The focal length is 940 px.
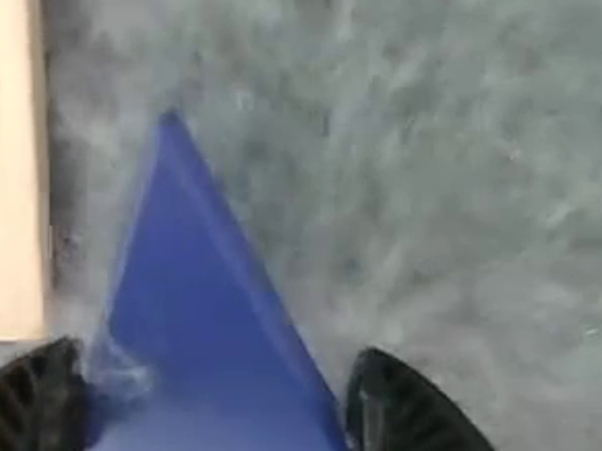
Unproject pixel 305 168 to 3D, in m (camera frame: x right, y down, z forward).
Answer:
(0.001, -0.009, 0.142)

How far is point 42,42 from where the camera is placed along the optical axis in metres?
0.130

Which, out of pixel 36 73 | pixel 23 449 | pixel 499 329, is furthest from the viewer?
pixel 499 329

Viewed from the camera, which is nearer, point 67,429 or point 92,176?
point 67,429

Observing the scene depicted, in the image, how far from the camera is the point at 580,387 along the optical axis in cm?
16.3

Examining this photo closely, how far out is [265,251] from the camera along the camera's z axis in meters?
0.148

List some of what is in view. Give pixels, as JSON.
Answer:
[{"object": "blue triangle", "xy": [195, 319]}]

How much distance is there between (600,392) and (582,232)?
1.19 inches

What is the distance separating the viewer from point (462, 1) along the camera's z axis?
0.434 ft

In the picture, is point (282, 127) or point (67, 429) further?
point (282, 127)

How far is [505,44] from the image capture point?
0.136 metres

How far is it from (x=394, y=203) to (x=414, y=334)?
2.4 centimetres

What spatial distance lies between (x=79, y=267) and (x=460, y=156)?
6.1 centimetres

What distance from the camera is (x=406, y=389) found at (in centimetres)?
12.1

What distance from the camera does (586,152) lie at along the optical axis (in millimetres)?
144

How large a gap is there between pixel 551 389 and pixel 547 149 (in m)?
0.043

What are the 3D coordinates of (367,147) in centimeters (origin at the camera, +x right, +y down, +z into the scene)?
(1.0, -1.1, 14.1)

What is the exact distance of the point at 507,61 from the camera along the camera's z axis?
137 millimetres
